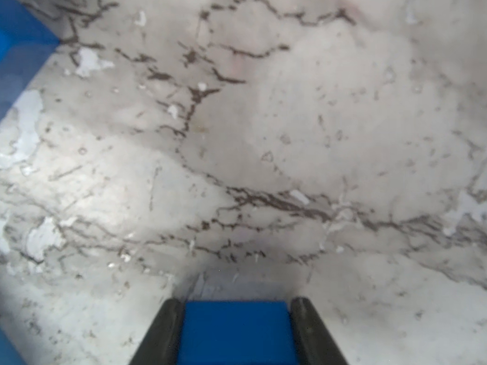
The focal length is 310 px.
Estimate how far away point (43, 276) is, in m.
0.092
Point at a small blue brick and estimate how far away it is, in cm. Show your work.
Position in the image: (237, 361)
Opposite edges: (177, 361), (297, 361)
Span in the image = 297 - 177 = 120 px
True span: about 3.0 cm
Distance = focal length * true span / span in the image = 310 * 3.0 / 120 = 7.8 cm
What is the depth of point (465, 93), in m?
0.084
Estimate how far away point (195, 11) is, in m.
0.074
